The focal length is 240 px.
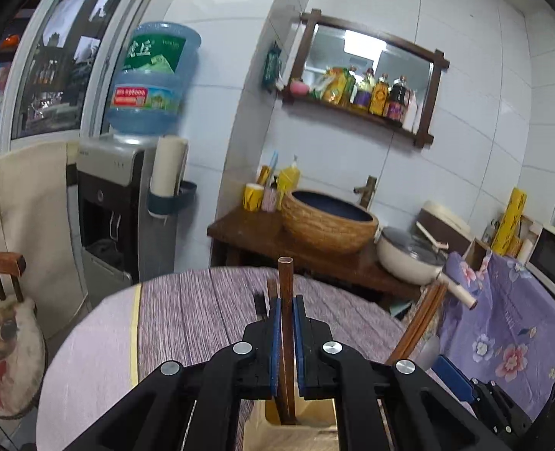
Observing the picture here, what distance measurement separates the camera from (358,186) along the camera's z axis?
3.200ft

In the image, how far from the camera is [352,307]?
538 mm

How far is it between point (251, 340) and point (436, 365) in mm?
176

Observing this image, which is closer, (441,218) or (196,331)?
(196,331)

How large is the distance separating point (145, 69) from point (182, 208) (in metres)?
0.465

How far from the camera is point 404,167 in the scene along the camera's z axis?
1000 millimetres

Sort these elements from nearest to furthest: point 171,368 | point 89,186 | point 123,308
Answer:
point 171,368, point 123,308, point 89,186

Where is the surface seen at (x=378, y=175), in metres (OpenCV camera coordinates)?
(0.484, -0.249, 1.042)

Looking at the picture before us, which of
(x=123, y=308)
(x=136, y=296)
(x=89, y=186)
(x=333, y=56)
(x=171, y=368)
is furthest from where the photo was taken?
(x=333, y=56)

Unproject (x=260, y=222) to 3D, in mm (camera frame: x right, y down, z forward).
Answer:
(-68, -12, 930)

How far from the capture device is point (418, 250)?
71.0 cm

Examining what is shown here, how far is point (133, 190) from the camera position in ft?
1.880

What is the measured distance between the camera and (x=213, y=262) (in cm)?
91.9

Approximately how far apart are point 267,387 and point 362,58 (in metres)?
1.262

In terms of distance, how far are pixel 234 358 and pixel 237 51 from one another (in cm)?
87.2

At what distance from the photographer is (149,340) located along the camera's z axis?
308 mm

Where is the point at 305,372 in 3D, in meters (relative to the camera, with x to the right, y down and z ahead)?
(0.009, 0.047, 0.065)

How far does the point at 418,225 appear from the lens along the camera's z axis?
75.6 cm

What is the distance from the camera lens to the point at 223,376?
6.0cm

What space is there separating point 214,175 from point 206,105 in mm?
257

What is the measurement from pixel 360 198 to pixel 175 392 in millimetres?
1133

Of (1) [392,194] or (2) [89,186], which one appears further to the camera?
(1) [392,194]
